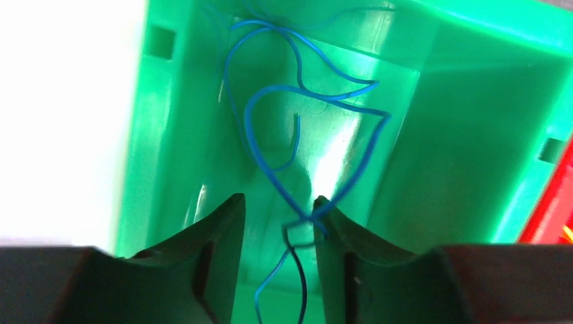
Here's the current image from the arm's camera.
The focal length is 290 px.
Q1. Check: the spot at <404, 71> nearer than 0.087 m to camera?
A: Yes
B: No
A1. B

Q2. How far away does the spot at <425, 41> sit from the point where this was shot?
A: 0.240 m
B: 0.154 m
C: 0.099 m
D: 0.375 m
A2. C

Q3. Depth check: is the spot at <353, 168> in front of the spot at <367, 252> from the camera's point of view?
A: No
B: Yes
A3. A

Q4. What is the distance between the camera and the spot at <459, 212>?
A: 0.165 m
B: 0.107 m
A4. B

